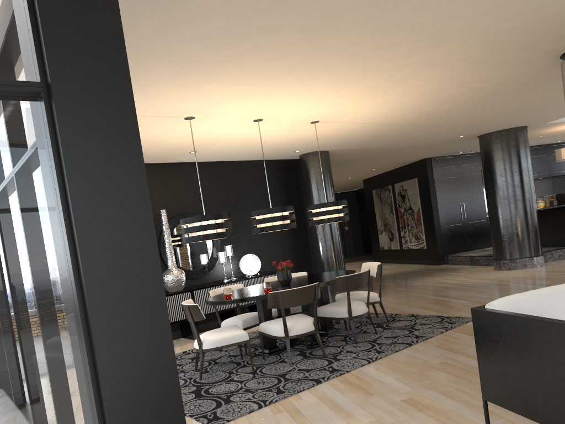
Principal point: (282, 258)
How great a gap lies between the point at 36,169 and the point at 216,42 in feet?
6.47

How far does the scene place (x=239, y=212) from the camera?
838 centimetres

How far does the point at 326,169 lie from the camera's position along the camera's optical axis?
28.7 feet

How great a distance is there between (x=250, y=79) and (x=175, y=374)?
3.05 meters

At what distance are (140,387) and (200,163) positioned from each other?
6450 mm

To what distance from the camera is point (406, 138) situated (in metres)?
8.72

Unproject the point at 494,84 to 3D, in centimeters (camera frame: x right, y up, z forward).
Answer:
(248, 204, 570)

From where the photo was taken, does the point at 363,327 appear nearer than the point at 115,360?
No

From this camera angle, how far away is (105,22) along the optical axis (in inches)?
74.0

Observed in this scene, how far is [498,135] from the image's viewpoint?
31.0 feet

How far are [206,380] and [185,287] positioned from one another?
2.94 metres

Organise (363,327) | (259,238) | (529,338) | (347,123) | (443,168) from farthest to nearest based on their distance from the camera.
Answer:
(443,168) → (259,238) → (347,123) → (363,327) → (529,338)

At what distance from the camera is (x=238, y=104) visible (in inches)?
195

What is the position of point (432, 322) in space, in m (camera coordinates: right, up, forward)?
(1.86, -0.79, 6.05)

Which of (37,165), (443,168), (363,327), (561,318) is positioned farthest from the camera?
(443,168)

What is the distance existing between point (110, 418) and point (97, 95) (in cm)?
122

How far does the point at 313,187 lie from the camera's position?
872 cm

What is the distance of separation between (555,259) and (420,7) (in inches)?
332

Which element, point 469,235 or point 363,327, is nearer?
point 363,327

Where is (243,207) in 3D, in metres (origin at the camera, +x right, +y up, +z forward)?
(-0.68, 0.88, 8.43)

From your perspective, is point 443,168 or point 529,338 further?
point 443,168

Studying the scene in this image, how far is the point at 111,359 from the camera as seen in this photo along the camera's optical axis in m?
1.83

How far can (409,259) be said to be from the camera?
45.2 ft
